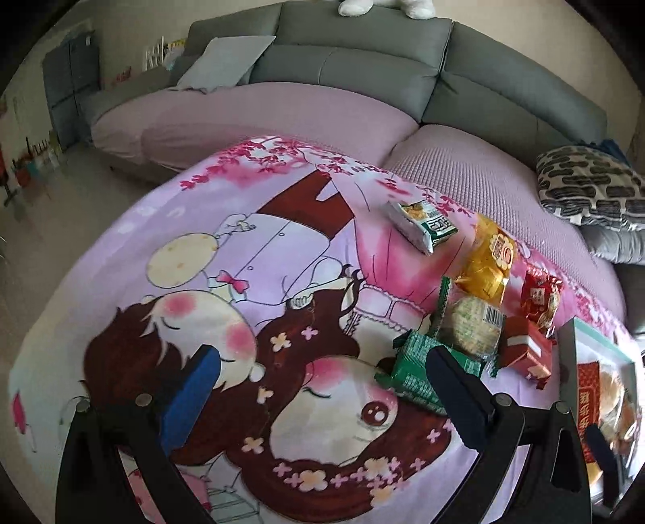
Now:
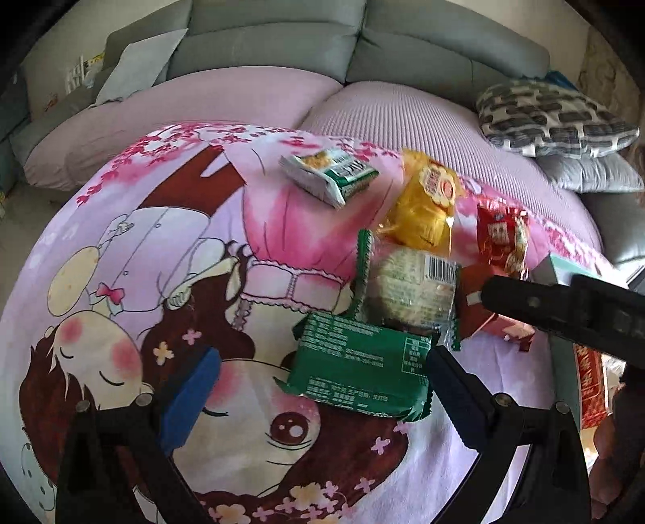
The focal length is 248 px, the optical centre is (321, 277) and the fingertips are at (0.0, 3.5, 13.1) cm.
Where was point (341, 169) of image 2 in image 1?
[433, 223]
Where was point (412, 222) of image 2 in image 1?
[479, 277]
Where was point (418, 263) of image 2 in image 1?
[480, 308]
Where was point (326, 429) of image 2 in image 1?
[400, 417]
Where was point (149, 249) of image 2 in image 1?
[273, 253]
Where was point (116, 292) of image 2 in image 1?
[240, 283]
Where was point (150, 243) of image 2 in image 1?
[274, 248]
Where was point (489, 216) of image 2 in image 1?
[533, 281]
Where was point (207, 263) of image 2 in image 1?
[327, 278]
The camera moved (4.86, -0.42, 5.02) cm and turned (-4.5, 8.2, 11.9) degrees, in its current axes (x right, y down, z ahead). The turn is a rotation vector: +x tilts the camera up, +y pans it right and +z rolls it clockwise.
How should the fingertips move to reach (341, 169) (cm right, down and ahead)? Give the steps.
Match in image 1: (433, 223)
Lens distortion: too large to triangulate
Estimated depth ≈ 18.9 cm
Right of the camera ≈ 1.6 cm
Down from the camera ≈ -8.9 cm
Offset = (right, down, depth) − fingertips = (1.6, -8.9, 18.9) − (0.0, 3.5, 13.1) = (1.6, -12.4, 5.8) cm
Between the fingers? no
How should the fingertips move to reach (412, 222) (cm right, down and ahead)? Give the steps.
Match in image 1: (479, 277)
Lens distortion: too large to triangulate
Estimated depth ≈ 16.0 cm
Right of the camera ≈ 6.3 cm
Down from the camera ≈ -3.8 cm
Offset = (right, down, depth) − fingertips = (6.3, -3.8, 16.0) − (0.0, 3.5, 13.1) = (6.3, -7.3, 2.9) cm
Between the fingers? no
